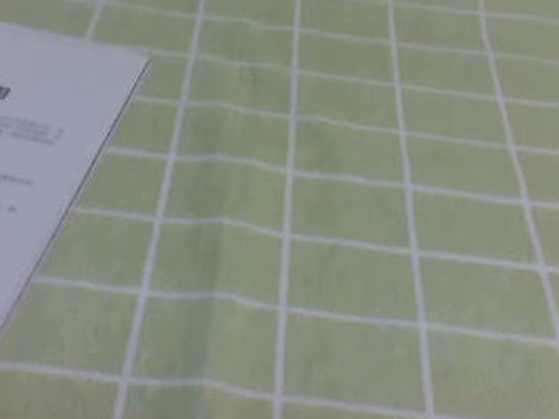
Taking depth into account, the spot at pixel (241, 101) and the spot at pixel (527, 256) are 14.1cm apart.
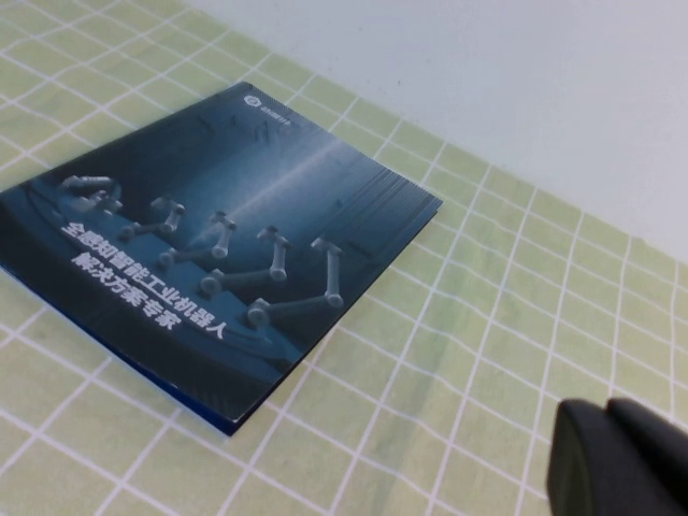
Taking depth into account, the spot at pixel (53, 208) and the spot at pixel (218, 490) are 21.0cm apart.
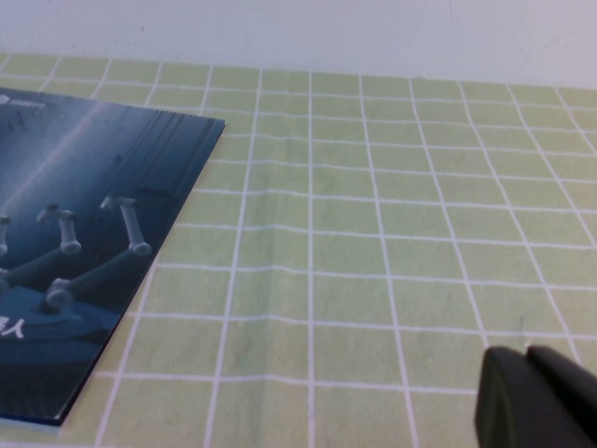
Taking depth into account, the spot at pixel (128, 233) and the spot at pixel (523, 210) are 28.0cm apart.
